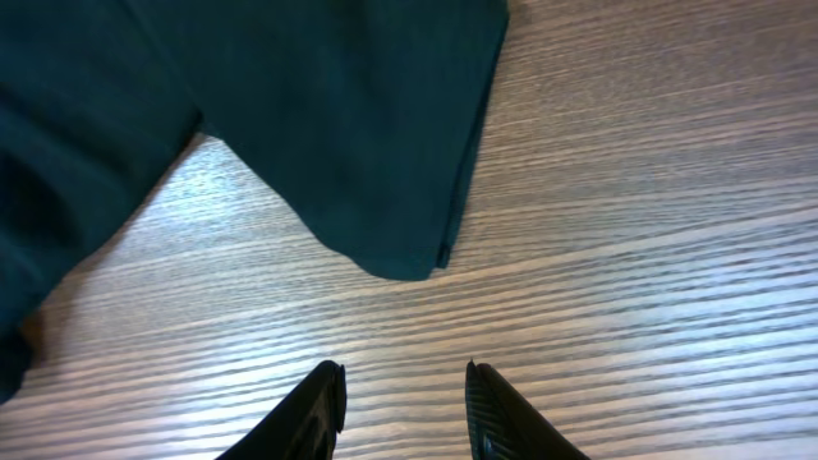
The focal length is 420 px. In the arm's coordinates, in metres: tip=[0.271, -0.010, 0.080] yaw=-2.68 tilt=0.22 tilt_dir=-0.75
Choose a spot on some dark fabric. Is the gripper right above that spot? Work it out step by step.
Dark fabric: at (336, 84)
Going straight down, the gripper lands at: (422, 261)
Error right in the picture ≈ -0.036 m
Error up in the picture ≈ 0.075 m
Picture right, in the arm's axes = (cos(yaw), sin(yaw)) = (cos(-2.68), sin(-2.68)) = (-0.895, -0.445)
Picture up, in the arm's axes = (-sin(yaw), cos(yaw)) = (0.445, -0.895)
Move = error right × picture right + error up × picture up = -0.036 × (-0.895, -0.445) + 0.075 × (0.445, -0.895) = (0.066, -0.051) m
Goal = tip + move = (0.271, -0.010) + (0.066, -0.051) = (0.337, -0.061) m
Distance to move = √(0.066² + (-0.051)²) = 0.083 m
Lined up (within 0.02 m)? 0.083 ≥ 0.02, so no
